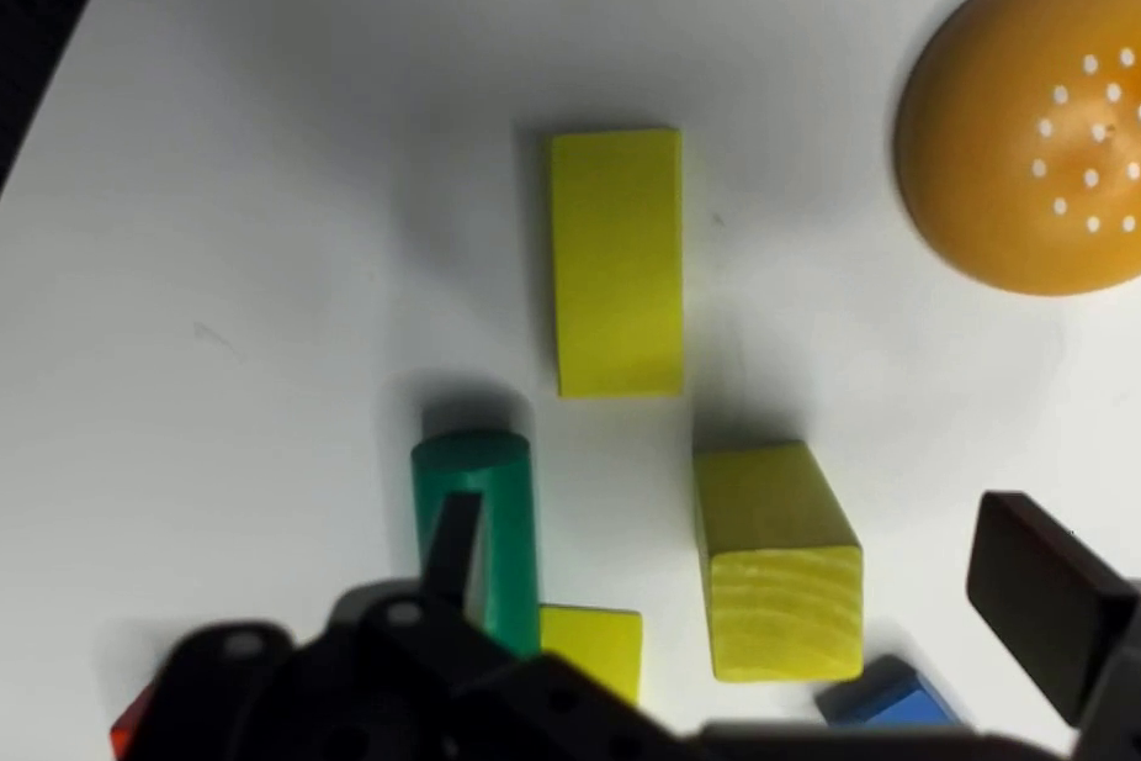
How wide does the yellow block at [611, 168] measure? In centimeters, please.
2.6 centimeters
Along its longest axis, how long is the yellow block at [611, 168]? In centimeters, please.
5.4 centimeters
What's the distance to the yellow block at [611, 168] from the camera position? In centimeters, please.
18.0 centimeters
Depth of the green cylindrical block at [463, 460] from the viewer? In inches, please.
7.8 inches
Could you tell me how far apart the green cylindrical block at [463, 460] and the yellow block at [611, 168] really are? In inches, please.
2.7 inches
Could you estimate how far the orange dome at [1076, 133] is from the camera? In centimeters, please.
17.9 centimeters
